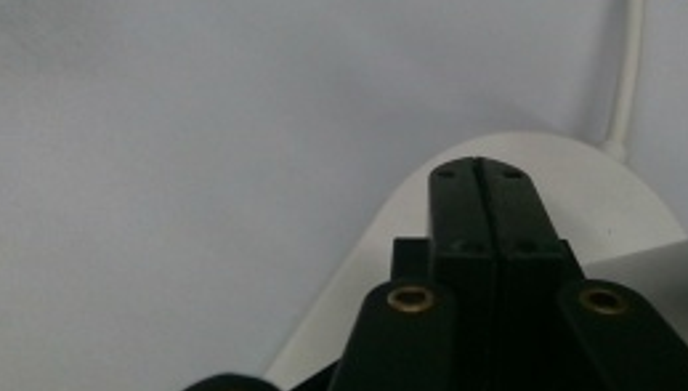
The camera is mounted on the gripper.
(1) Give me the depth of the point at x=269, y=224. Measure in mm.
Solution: around 171 mm
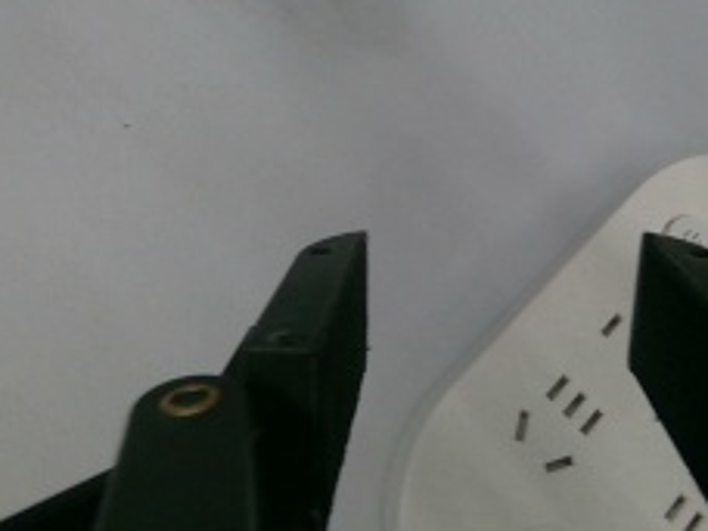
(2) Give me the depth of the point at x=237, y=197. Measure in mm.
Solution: around 215 mm
